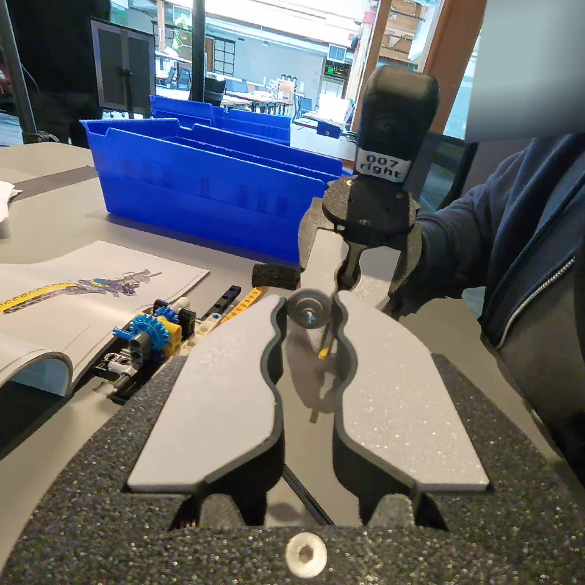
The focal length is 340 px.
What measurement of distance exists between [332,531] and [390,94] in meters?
0.225

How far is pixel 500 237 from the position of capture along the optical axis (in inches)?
13.54

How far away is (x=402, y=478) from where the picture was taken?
6.0 centimetres

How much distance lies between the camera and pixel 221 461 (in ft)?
0.213

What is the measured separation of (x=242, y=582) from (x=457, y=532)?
0.114ft

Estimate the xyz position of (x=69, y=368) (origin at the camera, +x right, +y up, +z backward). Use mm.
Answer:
(-127, -46, -199)

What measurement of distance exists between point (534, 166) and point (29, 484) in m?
0.462

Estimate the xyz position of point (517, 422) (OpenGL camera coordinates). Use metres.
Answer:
(0.174, -0.102, -0.245)

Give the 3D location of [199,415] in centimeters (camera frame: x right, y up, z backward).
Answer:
(-2.1, -2.8, -7.6)

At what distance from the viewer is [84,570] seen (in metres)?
0.049

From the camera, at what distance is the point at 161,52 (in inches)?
210.74

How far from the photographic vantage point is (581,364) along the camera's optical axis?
0.221 meters

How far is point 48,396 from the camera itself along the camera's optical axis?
0.665ft

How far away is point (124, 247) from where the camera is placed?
39.0cm

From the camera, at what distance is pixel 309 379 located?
0.822 ft
